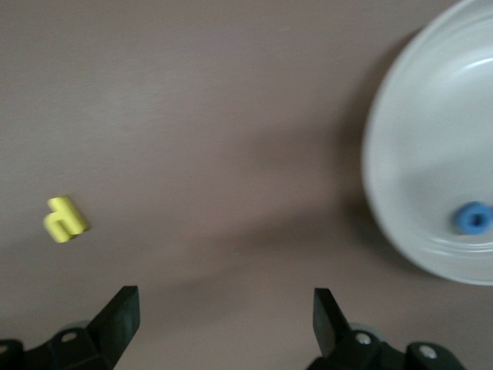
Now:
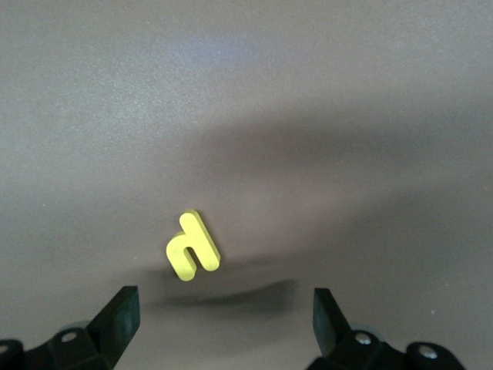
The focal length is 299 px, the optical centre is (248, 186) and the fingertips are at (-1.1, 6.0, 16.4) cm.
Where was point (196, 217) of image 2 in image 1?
[64, 200]
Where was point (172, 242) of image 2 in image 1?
[46, 217]
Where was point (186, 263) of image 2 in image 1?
[58, 230]
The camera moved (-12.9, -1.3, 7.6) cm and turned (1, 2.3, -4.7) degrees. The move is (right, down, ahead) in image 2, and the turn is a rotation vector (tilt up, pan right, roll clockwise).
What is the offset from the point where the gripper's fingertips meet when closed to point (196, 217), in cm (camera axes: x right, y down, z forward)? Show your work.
Same point in image 1: (64, 200)
Lens distortion: small
Corrected for the turn = (64, 200) rotated by (-1, -2.3, 4.7) degrees = (46, 190)
Disparity in x = 46 − 196 = -150 px
Pixels from centre = 46 − 248 = -202 px
Depth = (focal length × move right − pixels from centre × move ahead) / disparity = (299 × (-12.9) − (-202) × 7.6) / (-150) = (-3857.1 − (-1535.2)) / (-150) = -2321.9 / (-150) = 15.5 cm
Right of the camera = (x − centre x) × depth / focal length = (196 − 248) × 15.5 / 299 = -2.7 cm
Down from the camera = (y − centre y) × depth / focal length = (217 − 186) × 15.5 / 299 = 1.6 cm
Offset = (right, down, depth) − fingertips = (-2.7, 1.6, 15.5) − (-1.1, 6.0, 16.4) = (-1.6, -4.4, -0.9) cm
Would closing now pinch that exact spot? no
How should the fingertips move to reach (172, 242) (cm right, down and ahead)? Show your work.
Same point in image 1: (46, 217)
Lens distortion: small
Corrected for the turn = (46, 217) rotated by (-1, -2.3, 4.7) degrees = (26, 206)
Disparity in x = 26 − 172 = -146 px
Pixels from centre = 26 − 248 = -222 px
Depth = (focal length × move right − pixels from centre × move ahead) / disparity = (299 × (-12.9) − (-222) × 7.6) / (-146) = (-3857.1 − (-1687.2)) / (-146) = -2169.9 / (-146) = 14.9 cm
Right of the camera = (x − centre x) × depth / focal length = (172 − 248) × 14.9 / 299 = -3.8 cm
Down from the camera = (y − centre y) × depth / focal length = (242 − 186) × 14.9 / 299 = 2.8 cm
Offset = (right, down, depth) − fingertips = (-3.8, 2.8, 14.9) − (-1.1, 6.0, 16.4) = (-2.7, -3.2, -1.5) cm
Would closing now pinch that exact spot? no
